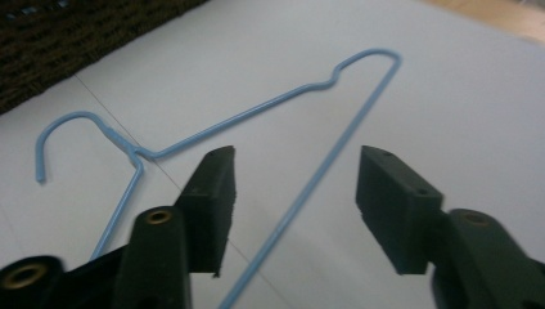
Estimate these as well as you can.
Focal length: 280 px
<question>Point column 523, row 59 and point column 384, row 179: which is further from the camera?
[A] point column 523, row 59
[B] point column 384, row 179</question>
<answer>[A] point column 523, row 59</answer>
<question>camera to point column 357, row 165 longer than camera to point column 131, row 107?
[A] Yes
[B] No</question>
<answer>[B] No</answer>
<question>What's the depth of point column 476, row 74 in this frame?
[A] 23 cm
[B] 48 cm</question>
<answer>[A] 23 cm</answer>
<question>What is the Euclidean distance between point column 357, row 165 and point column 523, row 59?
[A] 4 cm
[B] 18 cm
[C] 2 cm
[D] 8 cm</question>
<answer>[B] 18 cm</answer>
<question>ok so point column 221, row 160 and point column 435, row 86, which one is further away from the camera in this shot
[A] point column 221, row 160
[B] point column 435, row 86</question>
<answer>[B] point column 435, row 86</answer>
